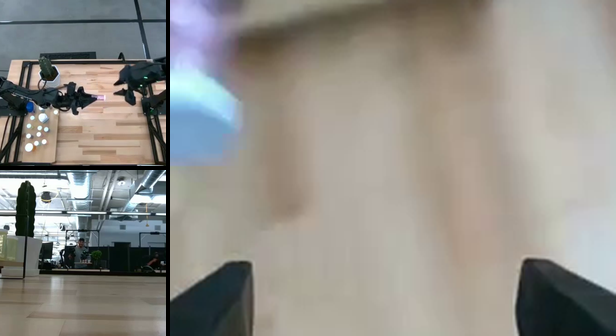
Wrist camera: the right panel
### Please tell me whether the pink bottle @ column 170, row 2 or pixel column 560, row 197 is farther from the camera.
pixel column 560, row 197

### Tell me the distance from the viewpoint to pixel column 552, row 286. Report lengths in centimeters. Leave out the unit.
9.5

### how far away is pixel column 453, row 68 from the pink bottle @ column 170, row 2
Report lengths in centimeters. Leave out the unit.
43.1

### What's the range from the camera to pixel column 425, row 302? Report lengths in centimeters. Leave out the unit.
48.8

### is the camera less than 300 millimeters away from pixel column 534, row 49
No.

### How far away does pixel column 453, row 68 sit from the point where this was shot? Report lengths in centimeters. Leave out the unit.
54.5

